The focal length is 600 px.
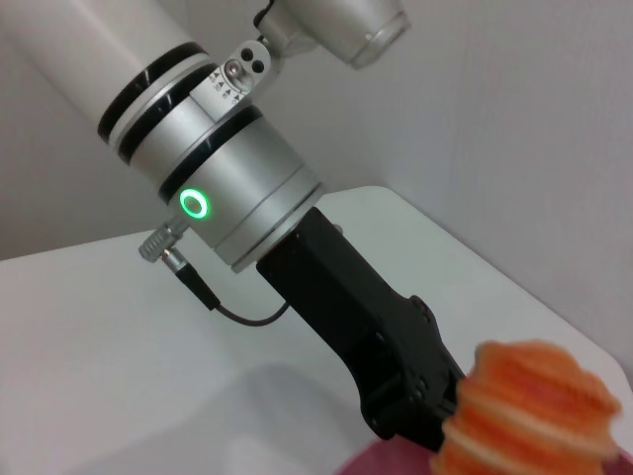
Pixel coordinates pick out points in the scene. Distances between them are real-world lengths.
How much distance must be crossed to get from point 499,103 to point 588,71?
3.89 inches

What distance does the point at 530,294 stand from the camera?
0.563 m

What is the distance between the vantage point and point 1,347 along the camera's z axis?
48.7cm

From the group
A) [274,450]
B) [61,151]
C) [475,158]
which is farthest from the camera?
[61,151]

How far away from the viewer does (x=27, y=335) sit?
0.499m

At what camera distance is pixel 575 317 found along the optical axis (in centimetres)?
52.0

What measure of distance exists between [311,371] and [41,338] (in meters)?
0.225

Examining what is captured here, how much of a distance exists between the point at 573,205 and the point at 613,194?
0.136 ft

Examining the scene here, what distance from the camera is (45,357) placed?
1.563 ft

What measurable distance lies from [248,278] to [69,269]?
17.4cm

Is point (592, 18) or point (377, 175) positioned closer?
point (592, 18)

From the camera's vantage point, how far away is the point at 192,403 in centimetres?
43.6

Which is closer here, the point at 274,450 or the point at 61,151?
the point at 274,450

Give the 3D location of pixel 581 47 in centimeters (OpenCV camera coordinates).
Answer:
(19.3, -14.3, 45.3)

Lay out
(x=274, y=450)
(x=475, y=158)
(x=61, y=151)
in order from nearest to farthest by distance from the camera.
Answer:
(x=274, y=450)
(x=475, y=158)
(x=61, y=151)

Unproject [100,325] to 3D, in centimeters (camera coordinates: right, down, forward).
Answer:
(-18.9, 7.3, 51.2)

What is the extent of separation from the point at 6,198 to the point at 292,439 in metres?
0.788

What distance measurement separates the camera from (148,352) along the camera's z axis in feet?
1.581

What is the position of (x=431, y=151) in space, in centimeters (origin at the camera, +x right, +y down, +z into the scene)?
(11.8, -9.5, 65.2)

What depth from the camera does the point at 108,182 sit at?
1011 mm

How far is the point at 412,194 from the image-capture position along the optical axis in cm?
70.5

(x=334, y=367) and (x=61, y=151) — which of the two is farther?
(x=61, y=151)

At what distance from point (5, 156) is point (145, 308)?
0.570 m
